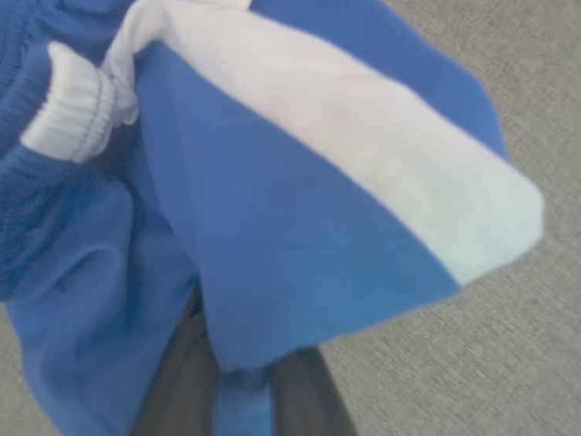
### Guess how far the point at [440, 392] is from the lens. Answer in mm. No need to be exact.
Approx. 159 millimeters.

### How much distance separates the camera from the point at [531, 120], in mm? No need to be exact.
Approx. 172 millimeters.

### Find which of the point at [93, 15] and the point at [577, 238] lies farther from the camera.
The point at [577, 238].

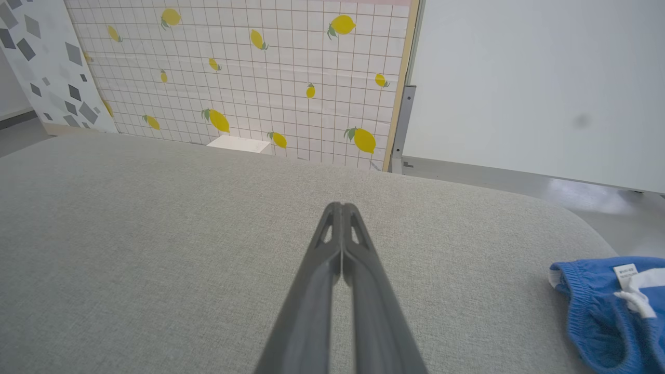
### Guess how far the point at [457, 161] is from the lens. Answer in mm. No need to be exact.
Approx. 1085 millimeters.

### How much distance separates the camera from the point at [88, 281], in mm? No need to be exact.
Approx. 242 millimeters.

### Find which of the point at [487, 141] and the point at [382, 211] lies farther from the camera.
The point at [487, 141].

